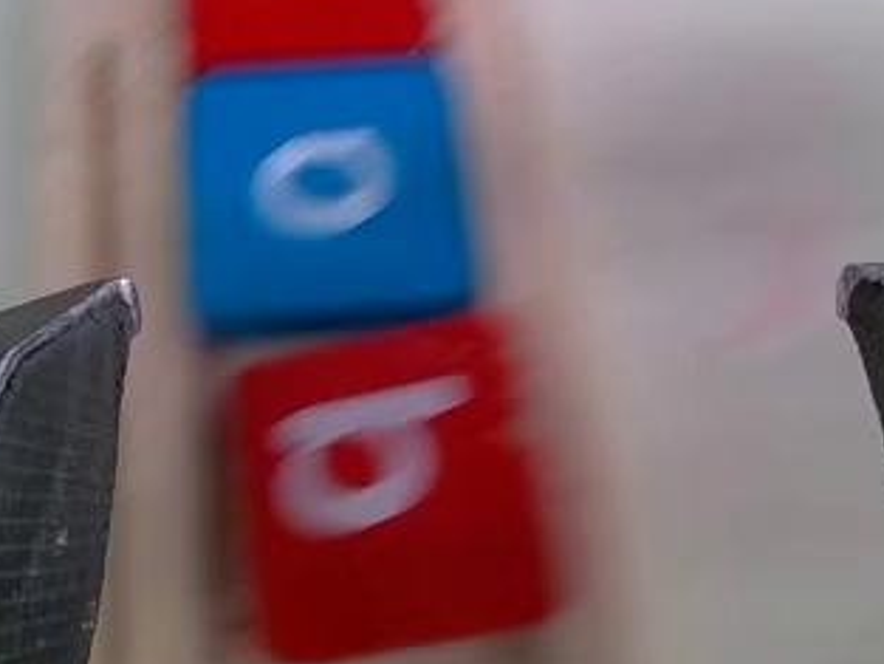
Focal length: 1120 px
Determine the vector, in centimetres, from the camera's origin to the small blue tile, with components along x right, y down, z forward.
(-0.7, -0.1, 12.0)
